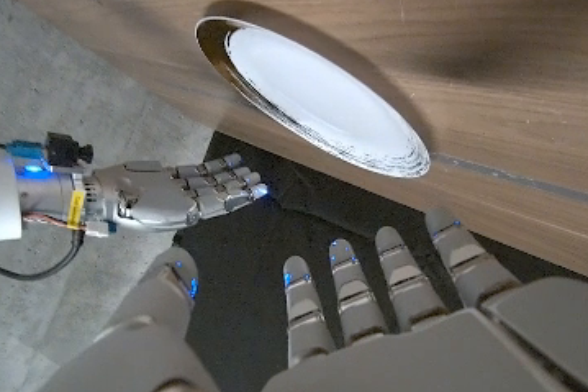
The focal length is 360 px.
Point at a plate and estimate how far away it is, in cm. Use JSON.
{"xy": [298, 87], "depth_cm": 38.7}
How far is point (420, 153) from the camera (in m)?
0.351
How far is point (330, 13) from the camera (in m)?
0.239
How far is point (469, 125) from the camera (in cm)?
28.2
